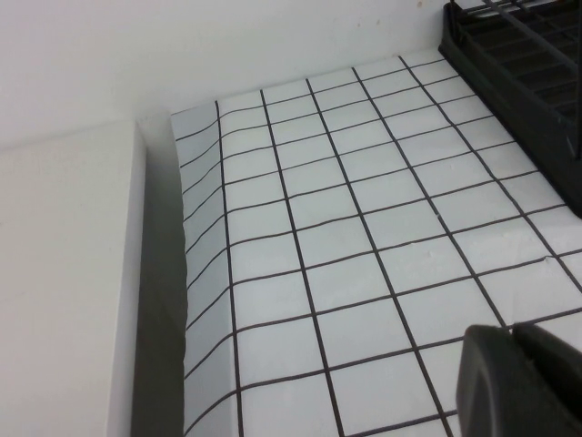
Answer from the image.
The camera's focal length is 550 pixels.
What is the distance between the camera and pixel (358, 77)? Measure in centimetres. 68.5 centimetres
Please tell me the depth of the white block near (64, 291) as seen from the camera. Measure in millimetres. 473 millimetres
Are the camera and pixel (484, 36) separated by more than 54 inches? no
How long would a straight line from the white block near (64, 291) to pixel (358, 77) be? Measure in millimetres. 421 millimetres
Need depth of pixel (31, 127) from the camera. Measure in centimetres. 66.7 centimetres
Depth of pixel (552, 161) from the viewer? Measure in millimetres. 466 millimetres
